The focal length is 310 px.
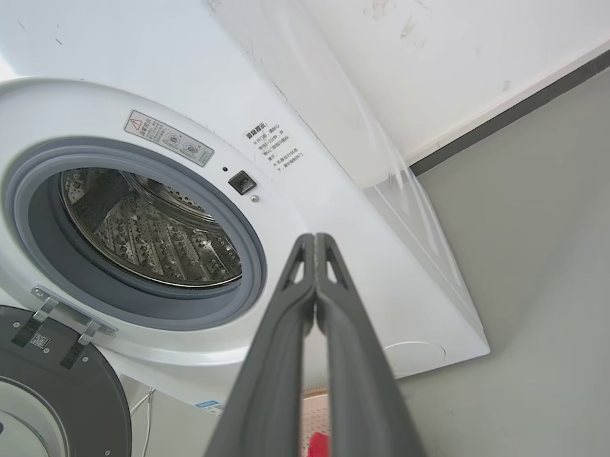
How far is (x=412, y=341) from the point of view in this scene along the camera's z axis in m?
0.478

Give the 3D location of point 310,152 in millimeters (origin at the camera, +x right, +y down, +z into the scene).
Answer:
(5, -70, 285)

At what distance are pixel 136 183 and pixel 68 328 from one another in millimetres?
408

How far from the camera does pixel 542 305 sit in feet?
1.663

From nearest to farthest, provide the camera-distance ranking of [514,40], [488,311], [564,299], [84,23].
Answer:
1. [84,23]
2. [564,299]
3. [488,311]
4. [514,40]

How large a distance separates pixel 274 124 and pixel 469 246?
0.579m

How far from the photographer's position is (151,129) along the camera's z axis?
303 millimetres

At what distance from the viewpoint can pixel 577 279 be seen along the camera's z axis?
1.620 feet

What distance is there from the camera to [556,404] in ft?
1.361

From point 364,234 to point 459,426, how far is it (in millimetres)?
380

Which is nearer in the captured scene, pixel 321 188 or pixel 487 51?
pixel 321 188

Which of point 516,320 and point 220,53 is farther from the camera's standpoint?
point 516,320

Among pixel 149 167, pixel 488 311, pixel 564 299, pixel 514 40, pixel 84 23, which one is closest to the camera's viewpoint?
pixel 84 23

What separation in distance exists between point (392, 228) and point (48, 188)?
1.516 feet

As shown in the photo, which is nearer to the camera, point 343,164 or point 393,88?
point 343,164

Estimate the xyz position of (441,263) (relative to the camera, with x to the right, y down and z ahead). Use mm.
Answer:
(220, 56, 499)

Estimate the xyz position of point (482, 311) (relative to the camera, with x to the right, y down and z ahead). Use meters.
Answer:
(0.330, 0.154, 0.570)

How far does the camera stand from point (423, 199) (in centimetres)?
74.9

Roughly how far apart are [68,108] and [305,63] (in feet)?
0.872

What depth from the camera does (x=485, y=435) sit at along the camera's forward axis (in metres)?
0.450

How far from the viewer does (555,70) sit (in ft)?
2.373

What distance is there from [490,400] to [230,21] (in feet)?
1.971

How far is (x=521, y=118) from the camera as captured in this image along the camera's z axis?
31.80 inches
